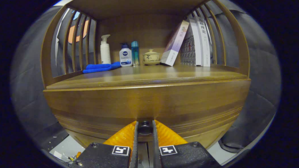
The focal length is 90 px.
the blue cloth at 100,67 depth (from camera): 32 centimetres
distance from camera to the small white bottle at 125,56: 41 centimetres
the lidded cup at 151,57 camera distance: 38 centimetres
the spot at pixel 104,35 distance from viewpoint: 35 centimetres
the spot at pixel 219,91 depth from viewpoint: 13 centimetres
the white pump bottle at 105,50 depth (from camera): 36 centimetres
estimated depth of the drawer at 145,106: 13 centimetres
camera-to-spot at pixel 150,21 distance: 39 centimetres
